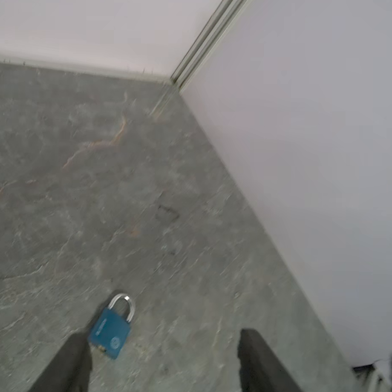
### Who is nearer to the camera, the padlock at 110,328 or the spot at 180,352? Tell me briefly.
The padlock at 110,328 is in front.

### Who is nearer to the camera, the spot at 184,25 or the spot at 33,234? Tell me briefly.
The spot at 33,234 is in front.

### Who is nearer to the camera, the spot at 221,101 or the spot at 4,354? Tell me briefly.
The spot at 4,354 is in front.

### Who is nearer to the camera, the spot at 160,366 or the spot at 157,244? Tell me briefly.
The spot at 160,366 is in front.

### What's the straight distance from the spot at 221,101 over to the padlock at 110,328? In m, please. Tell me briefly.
Just about 0.527 m.

